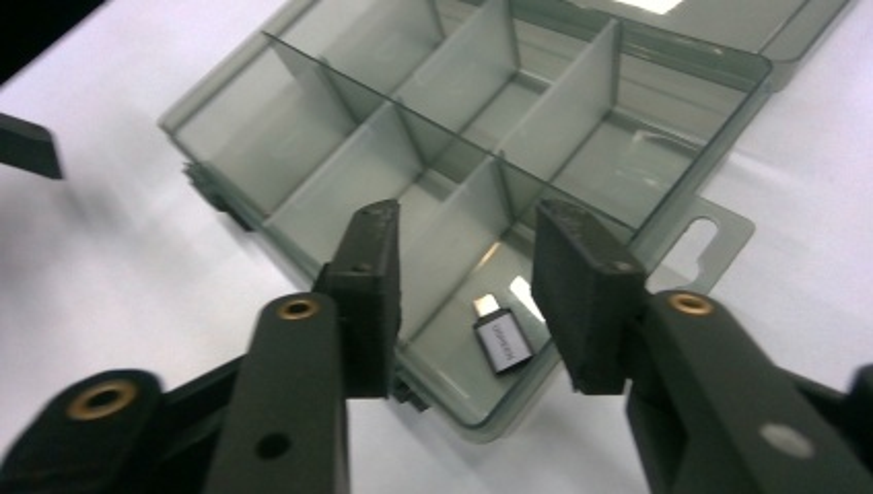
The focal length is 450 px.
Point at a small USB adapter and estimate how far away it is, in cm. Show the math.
Position in the image: (501, 338)
Endpoints: (482, 299), (516, 367)
Size in the image = √((516 − 482)² + (367 − 299)²) = 76 px
Actual size ≈ 2.5 cm
Depth = focal length × actual size / size in the image = 450 × 2.5 / 76 = 14.8 cm
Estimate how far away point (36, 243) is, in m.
0.258
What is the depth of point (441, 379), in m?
0.152
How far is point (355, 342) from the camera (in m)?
0.078
